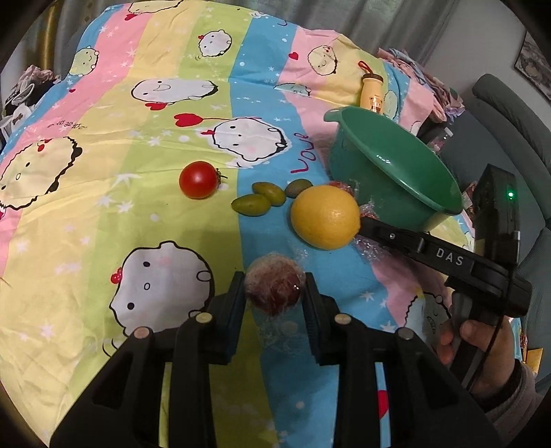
Query: 4 inches of clearance, enough for the large yellow fruit located at <324, 212>? (yes/no)
Result: yes
Query: I'm trying to tell which is farther from the camera, the red fruit located at <199, 177> or the green bowl. Answer in a sentence.
Result: It would be the green bowl.
